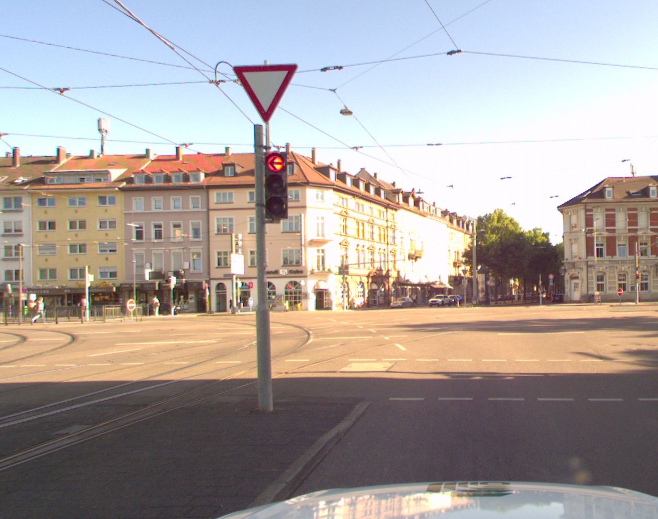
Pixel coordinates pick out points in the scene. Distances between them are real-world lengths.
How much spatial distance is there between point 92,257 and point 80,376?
6059cm

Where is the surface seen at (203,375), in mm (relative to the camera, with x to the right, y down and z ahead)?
(-2120, 2097, 10061)

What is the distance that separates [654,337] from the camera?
13.1 meters

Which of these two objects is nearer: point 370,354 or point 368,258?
point 370,354

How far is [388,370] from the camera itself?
925 cm

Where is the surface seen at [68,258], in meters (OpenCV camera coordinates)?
(-28.21, 0.21, 68.26)

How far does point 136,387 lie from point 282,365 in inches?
104

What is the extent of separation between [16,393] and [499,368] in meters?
7.73

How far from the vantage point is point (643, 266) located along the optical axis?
5011 centimetres

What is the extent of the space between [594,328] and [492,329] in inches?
143

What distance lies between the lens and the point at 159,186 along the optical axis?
214ft

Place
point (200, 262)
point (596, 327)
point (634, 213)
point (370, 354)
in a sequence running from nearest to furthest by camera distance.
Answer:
point (370, 354), point (596, 327), point (634, 213), point (200, 262)

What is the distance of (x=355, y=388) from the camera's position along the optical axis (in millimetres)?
7846

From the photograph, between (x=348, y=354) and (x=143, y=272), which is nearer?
(x=348, y=354)

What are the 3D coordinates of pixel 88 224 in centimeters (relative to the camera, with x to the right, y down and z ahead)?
(-2597, -371, 6794)

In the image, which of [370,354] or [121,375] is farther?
[370,354]

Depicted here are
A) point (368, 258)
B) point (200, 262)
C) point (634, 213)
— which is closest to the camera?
point (634, 213)

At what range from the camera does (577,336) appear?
45.9ft

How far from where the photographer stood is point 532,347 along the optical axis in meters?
11.9

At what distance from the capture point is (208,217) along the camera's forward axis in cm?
6405

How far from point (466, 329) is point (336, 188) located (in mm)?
45702

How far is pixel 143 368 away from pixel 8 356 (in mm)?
5978

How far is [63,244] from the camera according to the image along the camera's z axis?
225 ft
